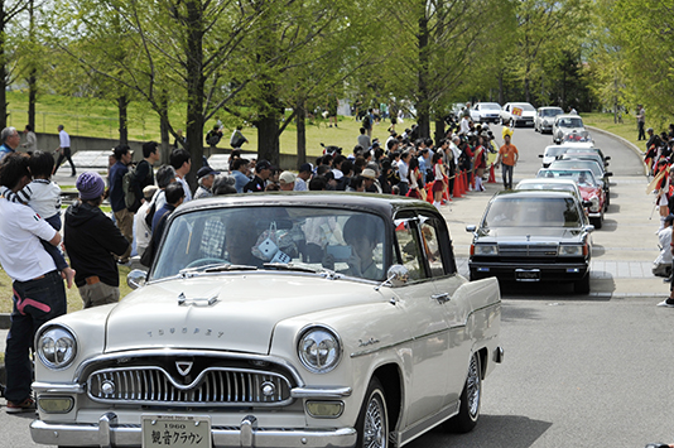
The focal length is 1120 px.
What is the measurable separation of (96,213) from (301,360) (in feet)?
14.5

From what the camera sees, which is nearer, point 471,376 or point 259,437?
point 259,437

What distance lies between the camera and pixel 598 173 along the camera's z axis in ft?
116

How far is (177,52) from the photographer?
1832cm

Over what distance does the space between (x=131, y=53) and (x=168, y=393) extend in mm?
13369

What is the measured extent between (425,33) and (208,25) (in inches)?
1064

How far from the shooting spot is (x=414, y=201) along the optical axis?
27.9ft

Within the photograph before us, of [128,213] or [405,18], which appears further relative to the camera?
[405,18]

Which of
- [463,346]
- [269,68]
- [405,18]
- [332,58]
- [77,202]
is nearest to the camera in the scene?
[463,346]

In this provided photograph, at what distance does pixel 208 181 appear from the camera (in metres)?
13.5

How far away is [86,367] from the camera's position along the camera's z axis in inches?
254

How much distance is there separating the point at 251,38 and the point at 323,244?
1130 cm

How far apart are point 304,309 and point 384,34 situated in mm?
30812

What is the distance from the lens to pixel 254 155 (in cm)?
5440

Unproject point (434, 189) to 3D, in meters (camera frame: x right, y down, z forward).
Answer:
(3.07, -1.07, 35.12)

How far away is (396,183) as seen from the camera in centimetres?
2721

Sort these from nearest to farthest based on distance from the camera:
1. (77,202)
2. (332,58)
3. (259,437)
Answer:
(259,437) → (77,202) → (332,58)

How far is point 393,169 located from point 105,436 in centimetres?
2225

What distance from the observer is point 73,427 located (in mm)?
6437

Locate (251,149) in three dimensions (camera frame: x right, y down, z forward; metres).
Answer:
(-4.92, -4.30, 64.96)

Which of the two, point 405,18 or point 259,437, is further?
point 405,18

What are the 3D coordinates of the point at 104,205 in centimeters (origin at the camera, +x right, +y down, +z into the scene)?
(-669, -54, 3239)

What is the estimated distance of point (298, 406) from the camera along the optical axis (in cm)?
617
